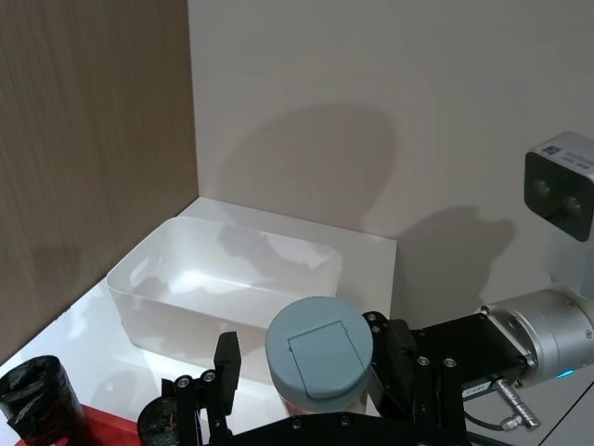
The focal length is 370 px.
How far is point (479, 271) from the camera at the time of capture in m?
0.800

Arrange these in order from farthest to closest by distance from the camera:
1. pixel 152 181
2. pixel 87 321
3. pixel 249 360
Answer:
pixel 152 181
pixel 87 321
pixel 249 360

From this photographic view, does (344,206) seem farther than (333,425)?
Yes

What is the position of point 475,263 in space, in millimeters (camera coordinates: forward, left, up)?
(792, -385, -99)

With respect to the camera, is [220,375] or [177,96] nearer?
[220,375]

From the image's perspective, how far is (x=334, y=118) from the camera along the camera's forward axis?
0.731 m

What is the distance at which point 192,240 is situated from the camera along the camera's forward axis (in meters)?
0.638

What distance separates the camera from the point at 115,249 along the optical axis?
662 mm

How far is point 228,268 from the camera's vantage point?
65.0 centimetres

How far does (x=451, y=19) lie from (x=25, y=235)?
0.719 m

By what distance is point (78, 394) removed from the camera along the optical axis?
46.3cm

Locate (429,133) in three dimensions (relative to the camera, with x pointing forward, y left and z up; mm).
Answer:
(695, -248, 161)

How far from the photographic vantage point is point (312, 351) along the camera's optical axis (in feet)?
0.555

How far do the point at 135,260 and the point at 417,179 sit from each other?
542 mm

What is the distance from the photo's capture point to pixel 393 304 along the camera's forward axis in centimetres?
90.6

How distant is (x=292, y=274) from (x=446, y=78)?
1.437 feet

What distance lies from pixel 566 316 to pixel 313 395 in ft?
0.606

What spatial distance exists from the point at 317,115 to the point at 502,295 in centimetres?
56.8

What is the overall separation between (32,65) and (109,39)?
5.39 inches

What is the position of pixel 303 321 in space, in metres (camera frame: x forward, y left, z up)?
(0.178, -0.002, -0.050)

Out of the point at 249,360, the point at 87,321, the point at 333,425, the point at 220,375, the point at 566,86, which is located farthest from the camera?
the point at 566,86

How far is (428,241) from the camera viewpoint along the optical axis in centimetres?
79.9

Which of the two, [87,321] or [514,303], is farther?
[87,321]
